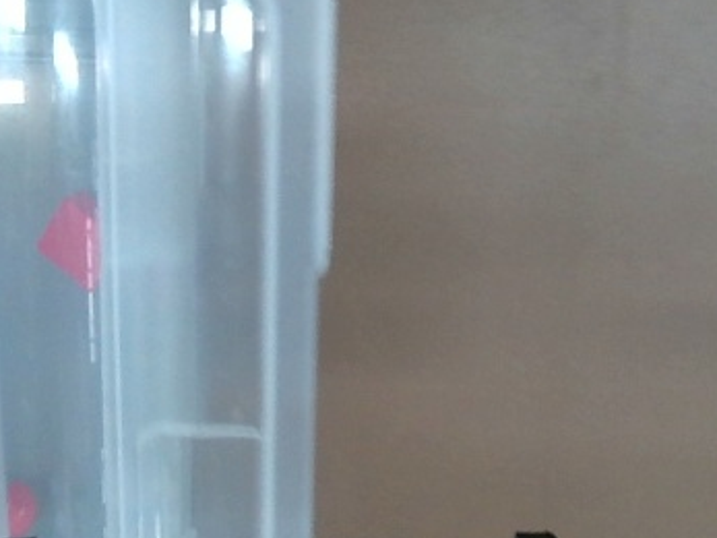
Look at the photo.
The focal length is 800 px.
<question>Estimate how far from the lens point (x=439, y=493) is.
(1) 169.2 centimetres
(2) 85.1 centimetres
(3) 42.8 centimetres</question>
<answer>3</answer>
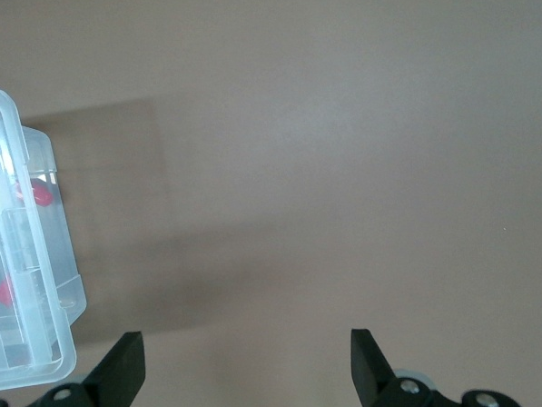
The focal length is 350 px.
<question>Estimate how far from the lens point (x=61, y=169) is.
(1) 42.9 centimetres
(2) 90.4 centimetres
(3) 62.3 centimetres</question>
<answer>3</answer>
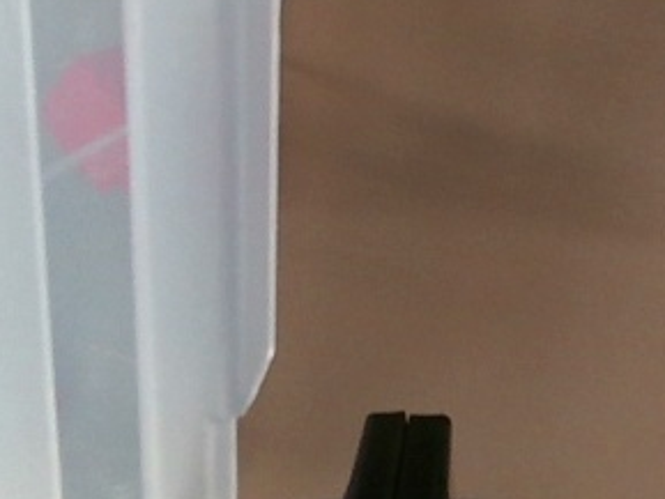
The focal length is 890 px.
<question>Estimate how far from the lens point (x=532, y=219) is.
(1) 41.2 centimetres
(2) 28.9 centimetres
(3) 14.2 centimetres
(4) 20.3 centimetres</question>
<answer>2</answer>
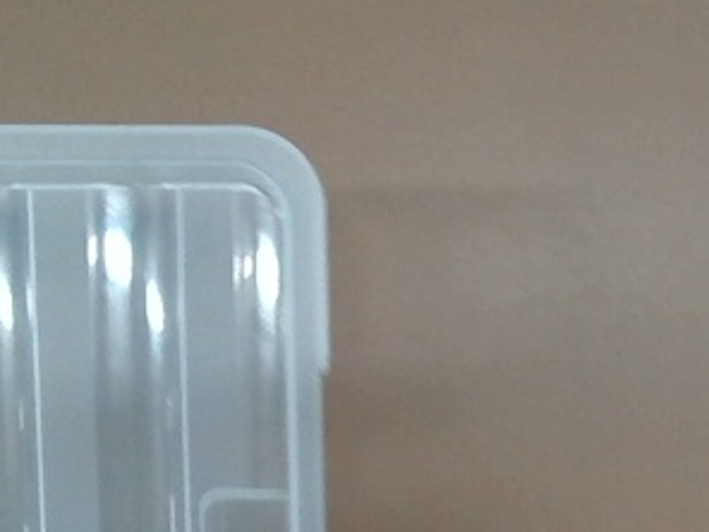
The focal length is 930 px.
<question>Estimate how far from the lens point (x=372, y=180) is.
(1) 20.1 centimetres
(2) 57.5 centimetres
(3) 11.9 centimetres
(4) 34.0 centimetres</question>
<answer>2</answer>
